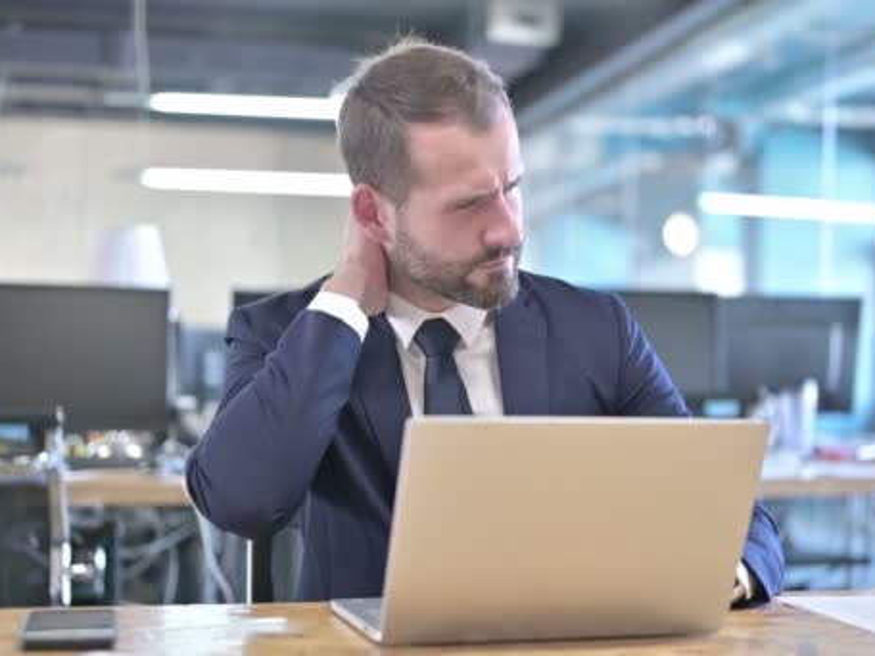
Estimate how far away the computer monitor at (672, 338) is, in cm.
379.3
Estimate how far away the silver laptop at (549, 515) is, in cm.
114.5
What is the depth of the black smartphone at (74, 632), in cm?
117.3
